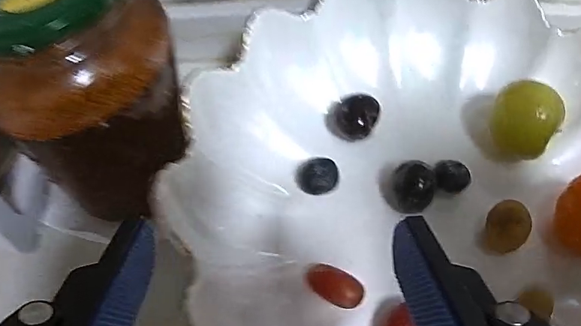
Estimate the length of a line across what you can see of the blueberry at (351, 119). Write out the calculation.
Real size ≈ 2.9 cm
Opposite edges: (342, 138), (364, 93)
Size in the image = √((364 - 342)² + (138 - 93)²) = 50 px
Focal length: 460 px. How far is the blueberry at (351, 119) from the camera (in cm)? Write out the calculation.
Distance from the camera = focal length · real size / size in the image = 460 · 2.9 / 50 = 26.7 cm
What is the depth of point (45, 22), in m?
0.162
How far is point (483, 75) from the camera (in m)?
0.291
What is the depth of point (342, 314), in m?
0.206
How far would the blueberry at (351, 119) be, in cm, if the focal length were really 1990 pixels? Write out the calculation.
Distance from the camera = focal length · real size / size in the image = 1990 · 2.9 / 50 = 115.4 cm
